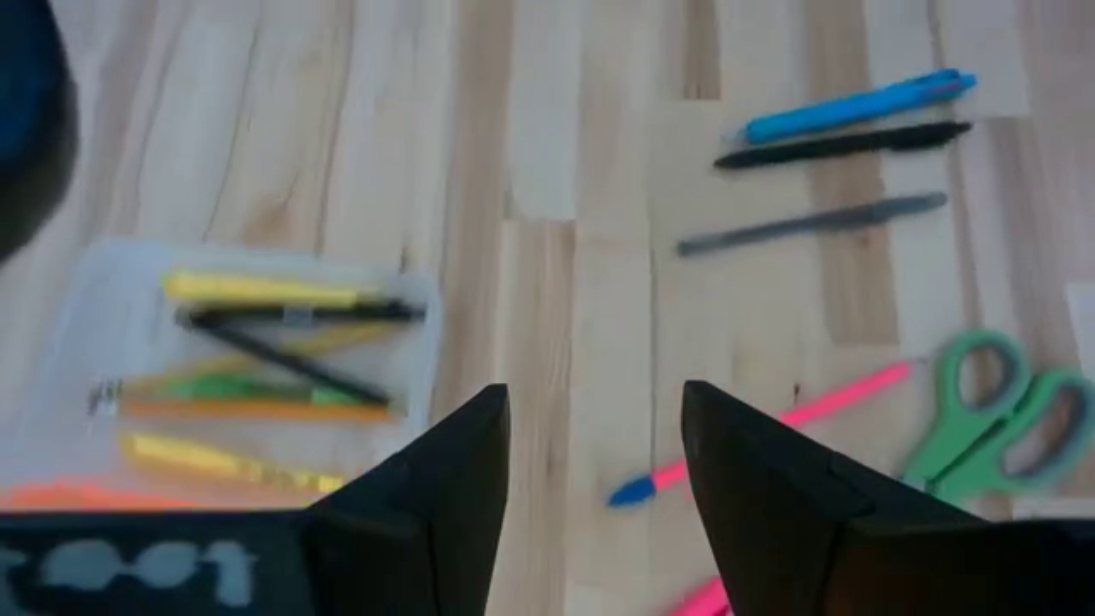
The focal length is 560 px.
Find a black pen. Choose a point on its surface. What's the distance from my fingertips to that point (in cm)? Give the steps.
Where the fingertips would meet: at (602, 410), depth: about 11.0 cm
Black pen: at (926, 136), depth: about 31.7 cm
Ahead = object depth - fingertip depth = 31.7 - 11.0 = 20.7 cm
Right of the fingertips: about 20.7 cm
Down from the fingertips: about -12.2 cm
Distance = sqrt(ahead^2 + right^2 + down^2) = sqrt(20.7^2 + 20.7^2 + (-12.2)^2) = 31.7 cm
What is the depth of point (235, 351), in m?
0.322
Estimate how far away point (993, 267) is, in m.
0.301
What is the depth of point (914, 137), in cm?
31.8
